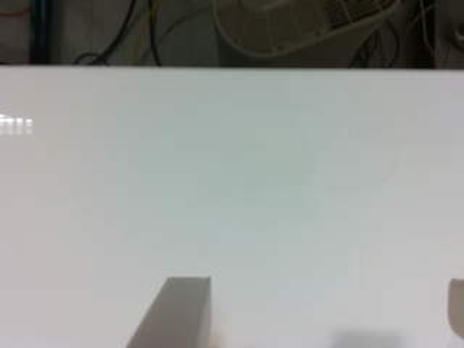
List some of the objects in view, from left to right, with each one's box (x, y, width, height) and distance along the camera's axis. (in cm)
- black cable: [88, 0, 48, 65]; 150.0 cm
- black cable: [148, 0, 14, 67]; 150.2 cm
- beige plastic fan: [213, 0, 187, 67]; 100.7 cm

